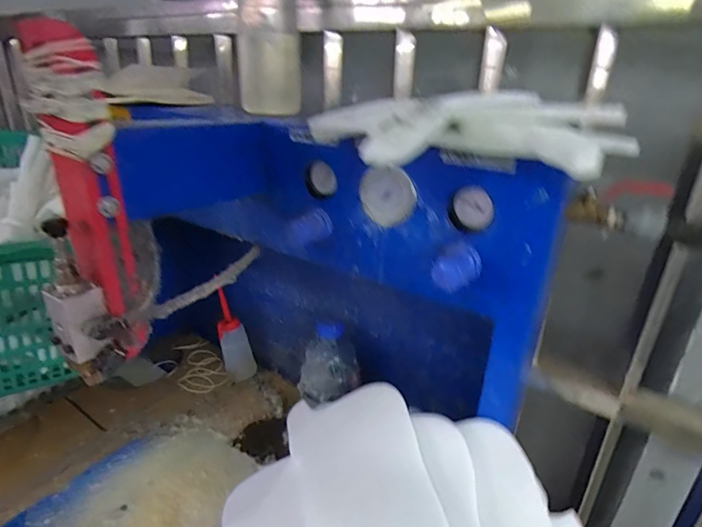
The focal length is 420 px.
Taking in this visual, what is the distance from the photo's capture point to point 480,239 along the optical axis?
37.2 centimetres

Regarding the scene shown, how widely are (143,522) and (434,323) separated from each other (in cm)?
42.1

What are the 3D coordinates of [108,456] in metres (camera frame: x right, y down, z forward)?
(-0.330, 0.263, 0.572)

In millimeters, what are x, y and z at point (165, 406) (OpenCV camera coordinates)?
(-295, 227, 667)

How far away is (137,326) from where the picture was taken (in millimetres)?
376

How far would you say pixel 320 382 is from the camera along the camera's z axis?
0.588 meters

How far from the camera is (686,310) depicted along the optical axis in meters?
0.439

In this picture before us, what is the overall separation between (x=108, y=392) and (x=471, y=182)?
2.202 feet

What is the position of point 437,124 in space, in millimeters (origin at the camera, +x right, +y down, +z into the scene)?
(61, -99, 298)

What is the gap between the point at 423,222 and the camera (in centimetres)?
39.3

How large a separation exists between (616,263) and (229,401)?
0.614m

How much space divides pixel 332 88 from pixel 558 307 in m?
0.445

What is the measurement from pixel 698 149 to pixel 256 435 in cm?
62.1

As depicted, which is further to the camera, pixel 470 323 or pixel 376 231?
pixel 470 323

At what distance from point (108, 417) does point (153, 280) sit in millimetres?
391

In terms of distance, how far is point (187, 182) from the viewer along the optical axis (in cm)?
43.1

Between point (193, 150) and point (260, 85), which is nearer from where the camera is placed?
point (193, 150)

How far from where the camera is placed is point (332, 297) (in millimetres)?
631

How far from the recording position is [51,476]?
1.785 ft

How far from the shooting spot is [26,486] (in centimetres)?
53.1

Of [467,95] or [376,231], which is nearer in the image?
[467,95]

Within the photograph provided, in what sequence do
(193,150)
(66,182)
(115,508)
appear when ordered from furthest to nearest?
(115,508), (193,150), (66,182)

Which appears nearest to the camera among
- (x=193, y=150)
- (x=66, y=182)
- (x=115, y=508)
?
(x=66, y=182)
